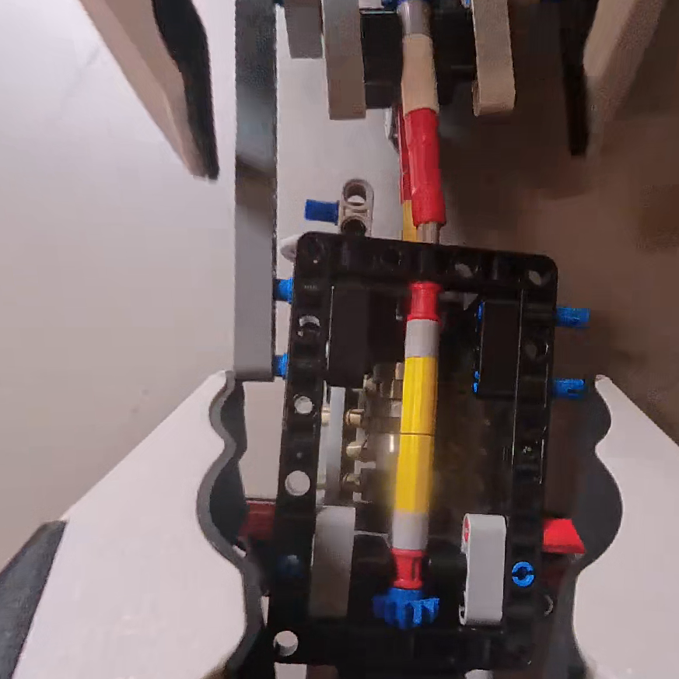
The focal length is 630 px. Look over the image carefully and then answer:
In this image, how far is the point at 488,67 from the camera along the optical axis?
5.65 inches

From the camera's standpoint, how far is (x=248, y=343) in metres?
0.133

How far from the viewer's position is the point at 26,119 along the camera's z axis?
21.9 cm

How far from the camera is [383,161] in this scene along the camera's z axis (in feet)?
0.633

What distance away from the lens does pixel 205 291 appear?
0.201 meters

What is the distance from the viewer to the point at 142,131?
0.210m

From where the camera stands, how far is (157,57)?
11.3 cm

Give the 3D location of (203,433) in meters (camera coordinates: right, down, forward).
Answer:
(-0.023, 0.017, 0.110)

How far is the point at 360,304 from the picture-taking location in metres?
0.136

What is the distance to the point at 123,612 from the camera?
75 millimetres
